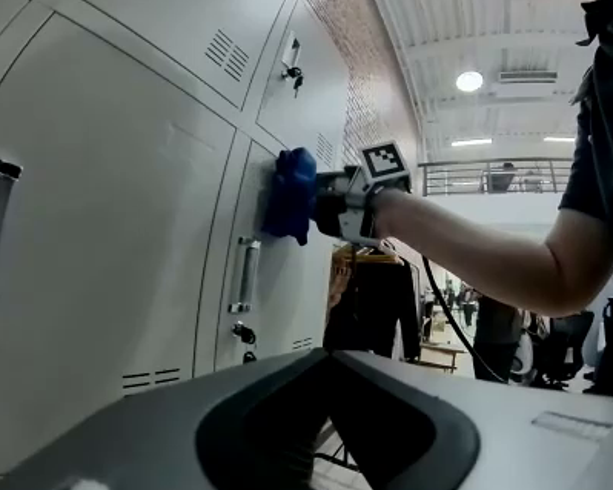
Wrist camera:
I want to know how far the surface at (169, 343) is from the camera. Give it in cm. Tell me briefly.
Depth: 23.3 cm.

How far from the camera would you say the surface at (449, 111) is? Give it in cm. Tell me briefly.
That's 383.0 cm.

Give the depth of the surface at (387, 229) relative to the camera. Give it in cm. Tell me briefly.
About 32.9 cm from the camera.

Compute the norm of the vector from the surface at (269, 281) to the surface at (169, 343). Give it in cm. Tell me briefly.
I get 17.5 cm.

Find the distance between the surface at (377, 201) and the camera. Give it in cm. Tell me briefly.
32.5 cm.

